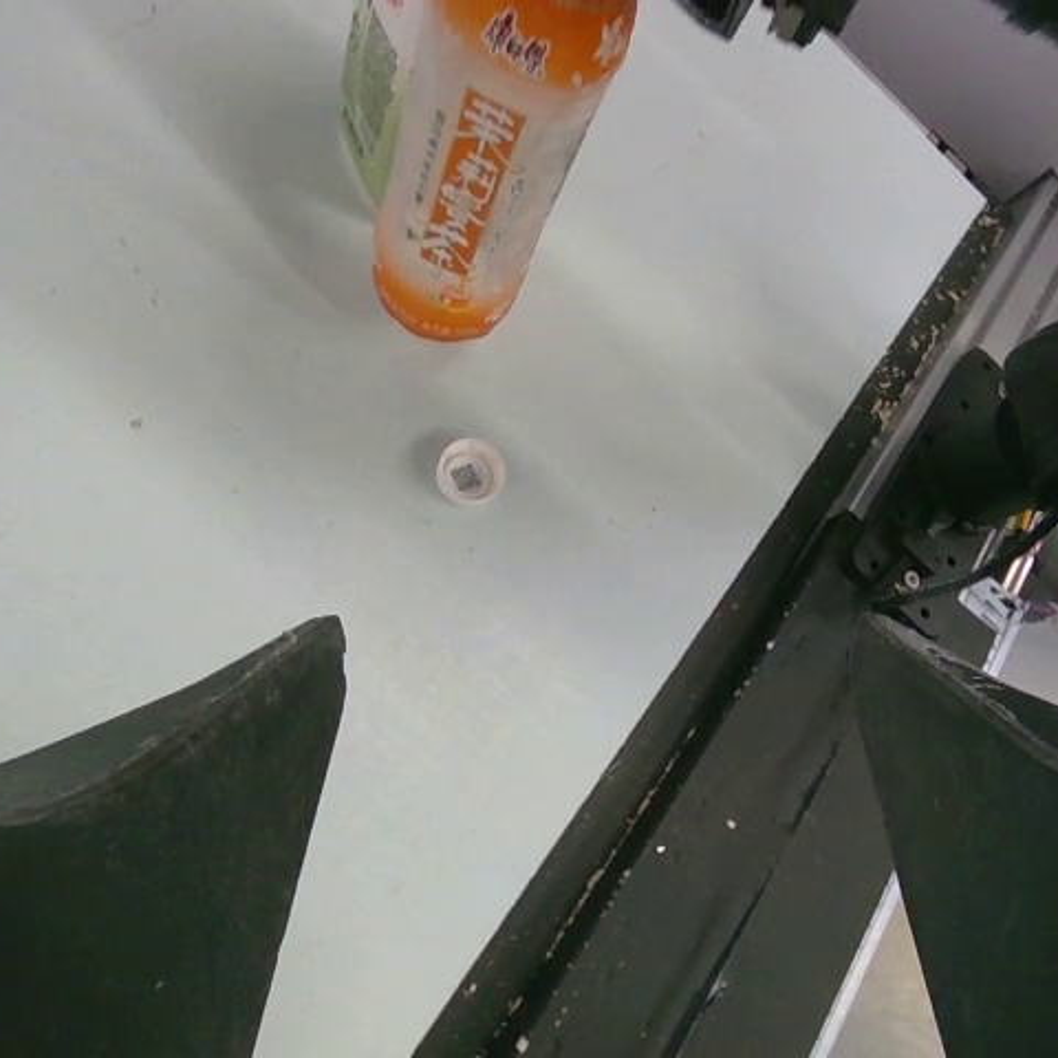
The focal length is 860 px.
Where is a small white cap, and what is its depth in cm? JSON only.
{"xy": [470, 463], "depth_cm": 40.4}
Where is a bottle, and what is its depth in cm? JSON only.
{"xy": [514, 76], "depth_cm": 25.5}
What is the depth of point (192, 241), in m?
0.383
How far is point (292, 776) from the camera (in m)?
0.123
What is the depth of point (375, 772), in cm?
35.1
